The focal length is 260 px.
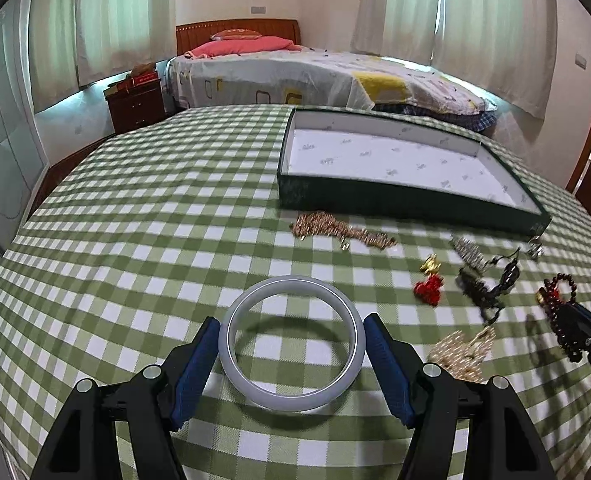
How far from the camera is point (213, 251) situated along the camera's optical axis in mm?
185

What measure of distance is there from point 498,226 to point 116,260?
14.68 inches

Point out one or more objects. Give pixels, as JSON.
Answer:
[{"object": "pale jade bangle", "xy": [248, 383]}]

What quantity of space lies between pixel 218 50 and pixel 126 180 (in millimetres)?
1937

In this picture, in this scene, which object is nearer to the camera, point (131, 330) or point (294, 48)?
point (131, 330)

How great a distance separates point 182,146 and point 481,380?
0.425 metres

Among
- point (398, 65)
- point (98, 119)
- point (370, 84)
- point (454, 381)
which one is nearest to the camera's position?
point (454, 381)

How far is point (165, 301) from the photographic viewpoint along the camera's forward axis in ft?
0.497

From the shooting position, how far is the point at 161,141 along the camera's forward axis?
0.359 meters

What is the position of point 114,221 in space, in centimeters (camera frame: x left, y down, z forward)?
(18.2, -2.2, 21.1)

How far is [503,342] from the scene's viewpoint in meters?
0.128

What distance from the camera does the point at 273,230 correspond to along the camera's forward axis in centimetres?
20.3

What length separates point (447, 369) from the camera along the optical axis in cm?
11.3

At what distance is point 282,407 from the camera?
9.1cm

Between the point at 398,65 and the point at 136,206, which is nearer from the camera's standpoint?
the point at 136,206

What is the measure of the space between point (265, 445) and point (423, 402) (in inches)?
3.21

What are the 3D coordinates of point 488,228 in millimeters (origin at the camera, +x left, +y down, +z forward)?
(-208, -16, 217)

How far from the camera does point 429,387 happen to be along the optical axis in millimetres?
62
